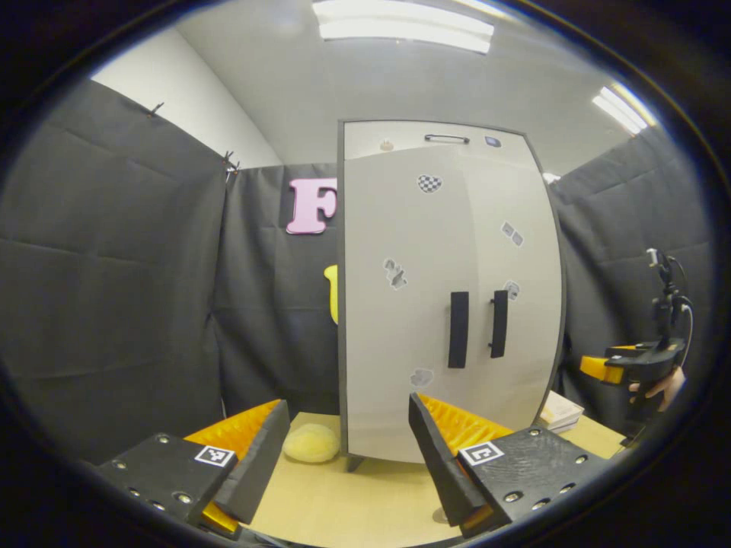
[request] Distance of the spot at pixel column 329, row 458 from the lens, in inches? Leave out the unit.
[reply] 21.3
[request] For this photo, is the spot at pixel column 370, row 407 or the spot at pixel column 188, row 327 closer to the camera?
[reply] spot at pixel column 370, row 407
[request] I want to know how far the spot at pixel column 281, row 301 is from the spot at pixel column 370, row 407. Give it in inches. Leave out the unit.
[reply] 26.7
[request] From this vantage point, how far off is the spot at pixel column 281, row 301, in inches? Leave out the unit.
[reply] 38.9
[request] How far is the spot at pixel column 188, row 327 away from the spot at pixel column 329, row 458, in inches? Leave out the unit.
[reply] 29.7
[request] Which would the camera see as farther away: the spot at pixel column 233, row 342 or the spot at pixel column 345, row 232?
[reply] spot at pixel column 233, row 342
